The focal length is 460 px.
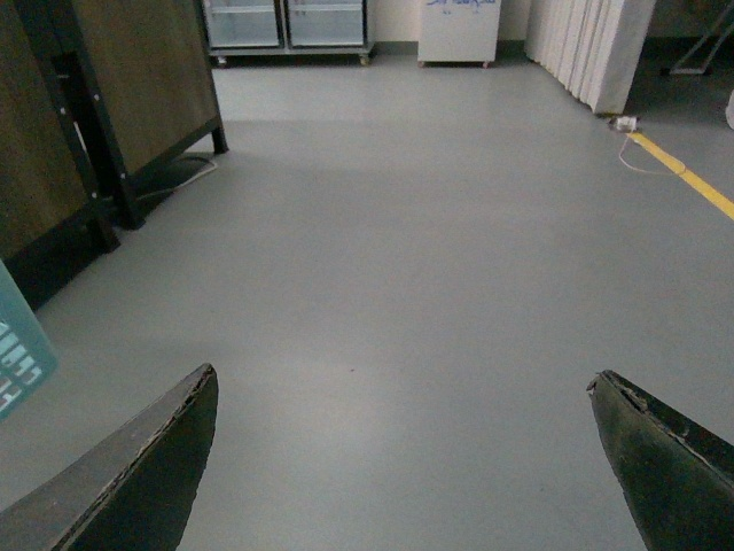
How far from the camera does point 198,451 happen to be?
0.290 feet

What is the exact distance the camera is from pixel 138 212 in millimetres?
1288

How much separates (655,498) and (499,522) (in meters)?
0.608

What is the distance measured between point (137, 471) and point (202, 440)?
20 mm

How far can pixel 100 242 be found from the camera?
118.6 centimetres

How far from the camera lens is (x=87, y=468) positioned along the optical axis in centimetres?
6.8

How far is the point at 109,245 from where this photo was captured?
119.6cm

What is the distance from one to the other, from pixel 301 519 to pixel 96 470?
0.628 m

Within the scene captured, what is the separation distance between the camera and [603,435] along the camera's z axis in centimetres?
9.5

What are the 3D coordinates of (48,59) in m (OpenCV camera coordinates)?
(-0.685, -0.477, 0.973)

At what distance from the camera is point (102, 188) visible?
1207 mm

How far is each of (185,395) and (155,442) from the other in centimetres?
1.2

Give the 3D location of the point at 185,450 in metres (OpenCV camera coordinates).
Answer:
(-0.033, 0.031, 0.083)

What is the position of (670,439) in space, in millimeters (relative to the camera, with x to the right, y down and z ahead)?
(51, 27, 77)

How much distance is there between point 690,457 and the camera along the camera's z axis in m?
0.073

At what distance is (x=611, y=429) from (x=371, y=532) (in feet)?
1.952

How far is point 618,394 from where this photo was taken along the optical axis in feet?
0.296
